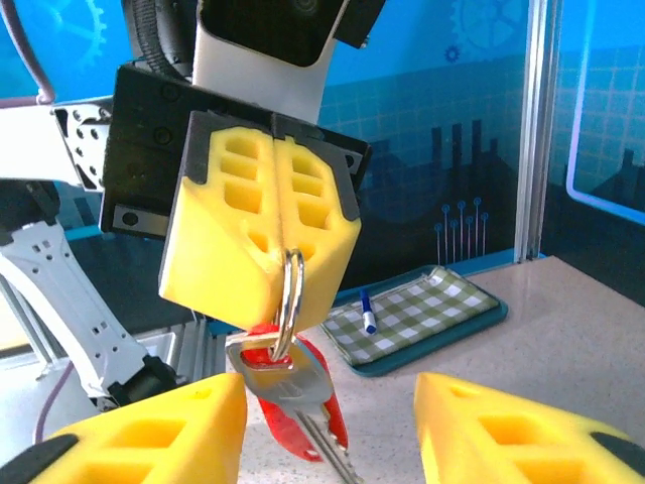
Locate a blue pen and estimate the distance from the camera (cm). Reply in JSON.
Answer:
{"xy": [368, 311], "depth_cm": 71.7}

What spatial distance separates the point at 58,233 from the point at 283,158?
410 millimetres

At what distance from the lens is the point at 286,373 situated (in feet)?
0.29

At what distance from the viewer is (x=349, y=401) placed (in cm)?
56.6

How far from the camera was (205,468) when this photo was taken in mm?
68

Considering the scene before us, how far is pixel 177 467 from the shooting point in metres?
0.06

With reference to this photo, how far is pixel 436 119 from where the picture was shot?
75.4 centimetres

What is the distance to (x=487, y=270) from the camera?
83.0cm

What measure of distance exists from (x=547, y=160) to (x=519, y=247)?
0.666 ft

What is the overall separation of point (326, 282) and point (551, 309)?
0.71 metres

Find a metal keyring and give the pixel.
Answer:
(291, 303)

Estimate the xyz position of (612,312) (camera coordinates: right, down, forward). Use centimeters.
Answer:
(48.3, 11.1, 65.5)

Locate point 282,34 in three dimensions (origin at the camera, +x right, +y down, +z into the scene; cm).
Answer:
(-1.4, -7.0, 13.0)

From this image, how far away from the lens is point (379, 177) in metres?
0.78

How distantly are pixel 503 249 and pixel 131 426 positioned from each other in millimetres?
954

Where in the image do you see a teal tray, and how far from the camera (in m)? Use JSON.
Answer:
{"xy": [443, 337], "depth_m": 0.650}

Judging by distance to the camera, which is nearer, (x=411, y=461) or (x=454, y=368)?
(x=411, y=461)

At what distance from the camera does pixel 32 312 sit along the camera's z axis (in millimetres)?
720

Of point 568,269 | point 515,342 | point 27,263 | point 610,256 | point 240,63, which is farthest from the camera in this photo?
point 568,269

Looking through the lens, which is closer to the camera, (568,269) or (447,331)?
(447,331)

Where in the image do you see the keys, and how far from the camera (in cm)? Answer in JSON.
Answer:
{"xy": [287, 381], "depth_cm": 9.0}
